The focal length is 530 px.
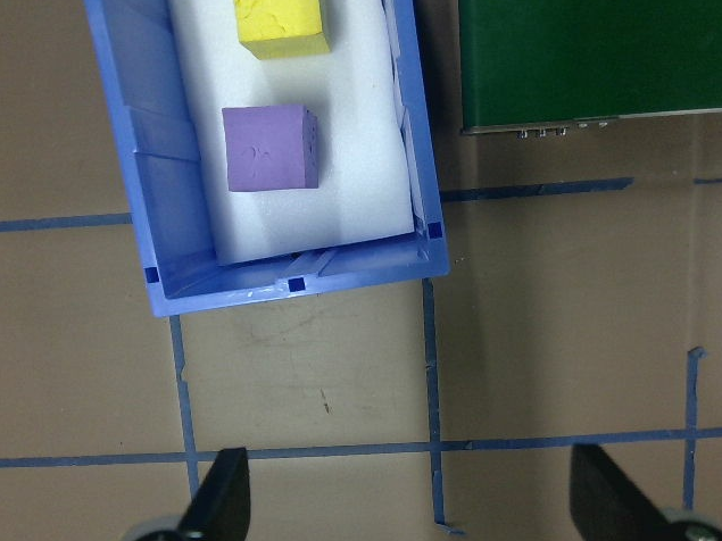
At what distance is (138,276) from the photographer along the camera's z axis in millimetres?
507

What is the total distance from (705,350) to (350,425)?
0.338 meters

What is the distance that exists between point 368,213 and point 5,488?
0.488 m

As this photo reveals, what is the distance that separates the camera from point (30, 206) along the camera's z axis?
0.503 metres

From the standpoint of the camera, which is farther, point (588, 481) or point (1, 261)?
point (1, 261)

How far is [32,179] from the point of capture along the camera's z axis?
1.634 ft

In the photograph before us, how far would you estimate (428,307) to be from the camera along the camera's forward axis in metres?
0.491

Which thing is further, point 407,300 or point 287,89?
point 407,300

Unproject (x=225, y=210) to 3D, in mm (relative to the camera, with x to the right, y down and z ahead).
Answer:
(-115, -51, 449)

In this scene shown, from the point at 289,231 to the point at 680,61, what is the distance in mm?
322

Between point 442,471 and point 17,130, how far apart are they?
0.519 meters

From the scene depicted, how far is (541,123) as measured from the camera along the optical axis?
389 mm

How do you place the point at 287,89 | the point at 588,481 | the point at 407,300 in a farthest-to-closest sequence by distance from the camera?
1. the point at 407,300
2. the point at 287,89
3. the point at 588,481

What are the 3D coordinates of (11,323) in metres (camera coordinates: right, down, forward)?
(-0.347, 0.053, 0.525)

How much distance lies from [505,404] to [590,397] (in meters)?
0.080

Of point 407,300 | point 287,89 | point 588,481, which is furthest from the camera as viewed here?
point 407,300

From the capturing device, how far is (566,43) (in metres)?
0.377

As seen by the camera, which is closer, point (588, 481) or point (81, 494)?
point (588, 481)

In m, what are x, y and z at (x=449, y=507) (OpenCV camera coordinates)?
(0.089, 0.237, 0.525)

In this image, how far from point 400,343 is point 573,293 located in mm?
165

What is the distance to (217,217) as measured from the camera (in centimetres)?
45.1

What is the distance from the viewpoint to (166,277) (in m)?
0.367

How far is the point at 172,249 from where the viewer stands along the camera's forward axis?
0.381 meters
